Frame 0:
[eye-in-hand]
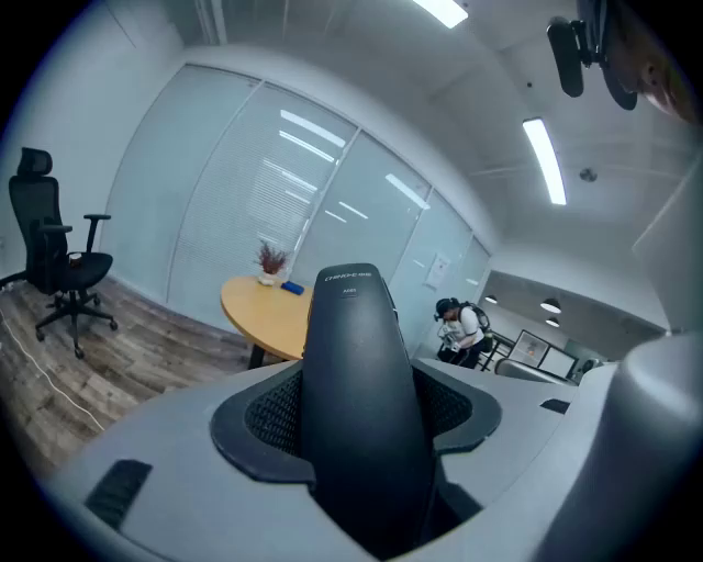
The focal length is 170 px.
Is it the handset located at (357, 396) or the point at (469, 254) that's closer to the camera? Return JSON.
{"estimate": "handset located at (357, 396)"}
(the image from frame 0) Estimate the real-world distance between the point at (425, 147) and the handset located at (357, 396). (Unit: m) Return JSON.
{"estimate_m": 2.31}
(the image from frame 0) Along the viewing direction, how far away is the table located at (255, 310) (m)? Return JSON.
{"estimate_m": 0.64}
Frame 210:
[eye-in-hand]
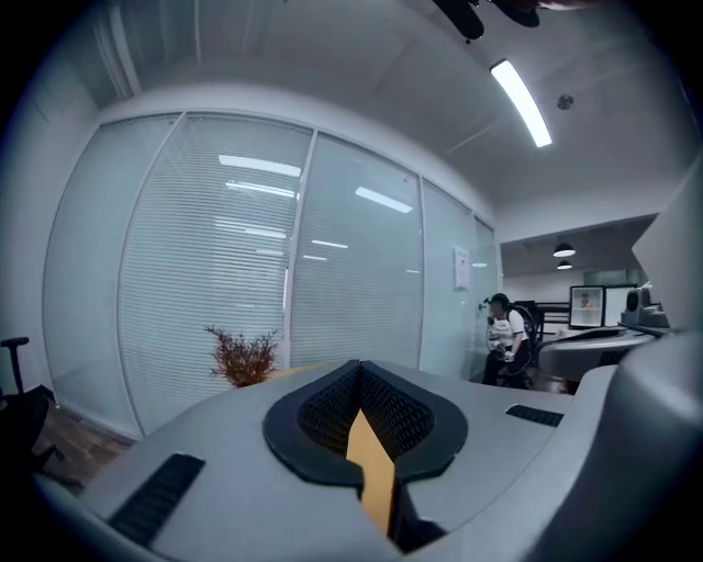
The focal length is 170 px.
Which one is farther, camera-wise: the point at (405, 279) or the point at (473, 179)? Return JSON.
{"estimate": "point at (473, 179)"}
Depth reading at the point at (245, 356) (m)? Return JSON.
{"estimate_m": 0.38}
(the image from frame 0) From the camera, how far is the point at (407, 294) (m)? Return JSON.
{"estimate_m": 2.01}
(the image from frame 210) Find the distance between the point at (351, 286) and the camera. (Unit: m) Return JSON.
{"estimate_m": 1.05}
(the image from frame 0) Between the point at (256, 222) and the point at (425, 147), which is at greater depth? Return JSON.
{"estimate": "point at (425, 147)"}
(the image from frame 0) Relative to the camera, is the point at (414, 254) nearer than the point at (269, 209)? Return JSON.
{"estimate": false}
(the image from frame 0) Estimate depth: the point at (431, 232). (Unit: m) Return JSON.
{"estimate_m": 1.88}
